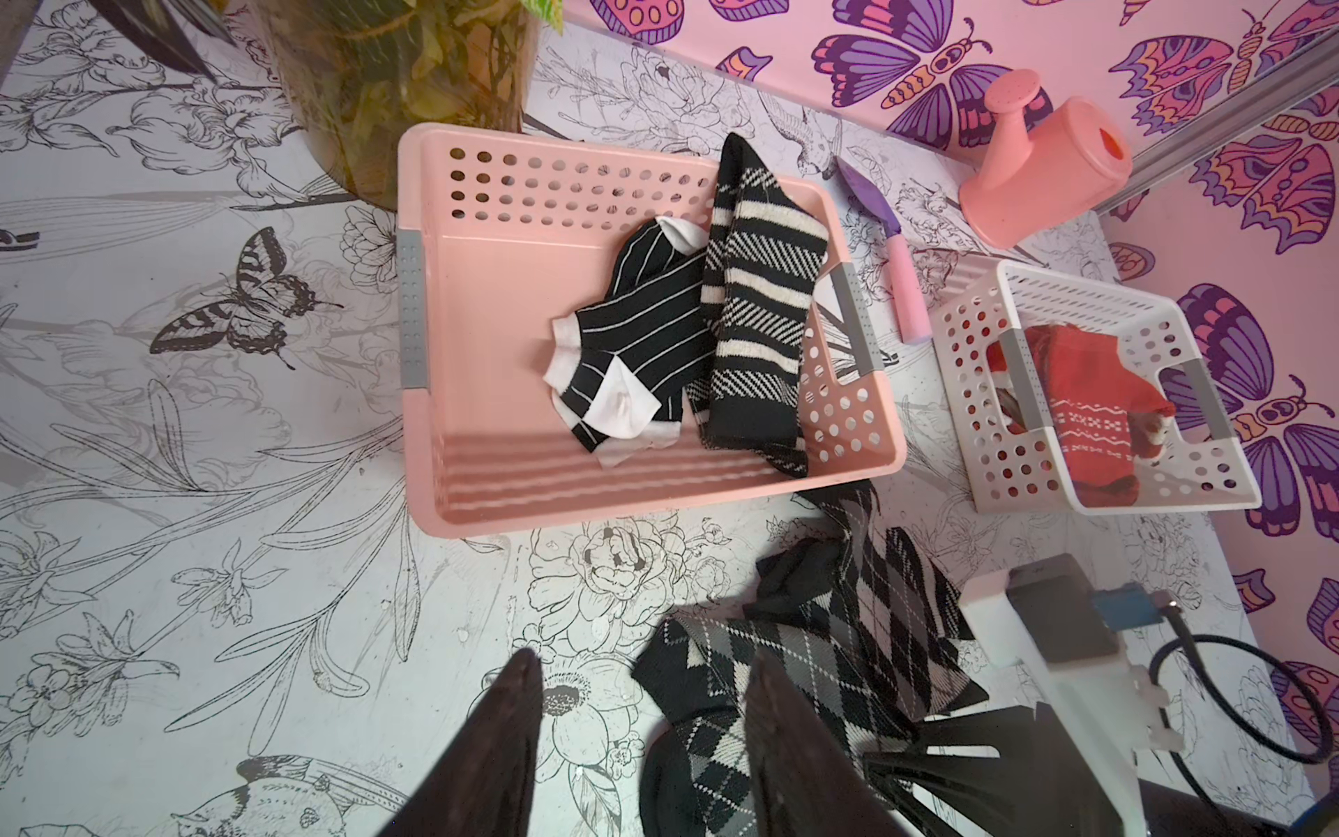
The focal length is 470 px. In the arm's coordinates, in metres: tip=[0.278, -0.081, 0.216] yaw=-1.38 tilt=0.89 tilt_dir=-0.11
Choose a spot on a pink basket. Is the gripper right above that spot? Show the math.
Pink basket: at (518, 210)
Spot straight below the gripper: (525, 629)
Gap right in the image: about -0.032 m
Gap up in the image: about 0.246 m
Image right, in the arm's axes = (cos(yaw), sin(yaw)) = (cos(-1.38), sin(-1.38)) = (0.190, -0.982)
Image up, in the arm's axes = (-sin(yaw), cos(yaw)) = (0.982, 0.190)
Move = gap right * image right + gap up * image up = -0.032 * (0.190, -0.982) + 0.246 * (0.982, 0.190) = (0.235, 0.078) m
Goal = tip + move = (0.278, -0.081) + (0.235, 0.078) = (0.513, -0.003) m
Distance to move = sqrt(0.235^2 + 0.078^2) = 0.248 m
Lined up (within 0.02 m)? 0.248 >= 0.02, so no
